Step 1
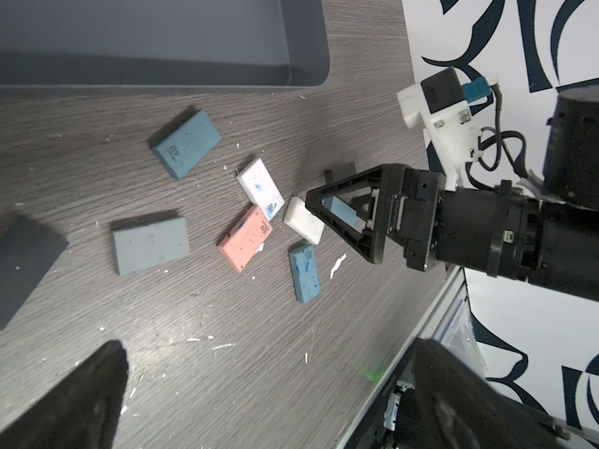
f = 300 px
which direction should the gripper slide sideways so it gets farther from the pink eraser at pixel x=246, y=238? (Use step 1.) Right
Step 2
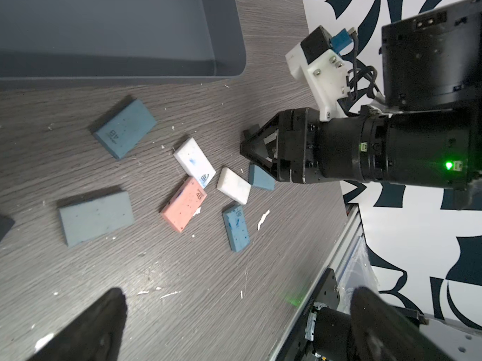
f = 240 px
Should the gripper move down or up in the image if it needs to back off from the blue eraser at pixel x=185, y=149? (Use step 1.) Down
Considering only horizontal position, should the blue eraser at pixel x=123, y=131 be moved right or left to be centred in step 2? Right
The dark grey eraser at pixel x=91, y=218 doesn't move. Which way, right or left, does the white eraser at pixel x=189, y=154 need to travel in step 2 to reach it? Left
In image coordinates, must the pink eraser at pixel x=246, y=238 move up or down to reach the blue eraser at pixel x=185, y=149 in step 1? Up
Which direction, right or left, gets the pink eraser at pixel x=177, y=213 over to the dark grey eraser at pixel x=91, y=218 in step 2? Left
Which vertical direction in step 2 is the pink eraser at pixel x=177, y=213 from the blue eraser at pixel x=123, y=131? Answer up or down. Down
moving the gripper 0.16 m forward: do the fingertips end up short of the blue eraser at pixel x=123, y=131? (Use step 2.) No
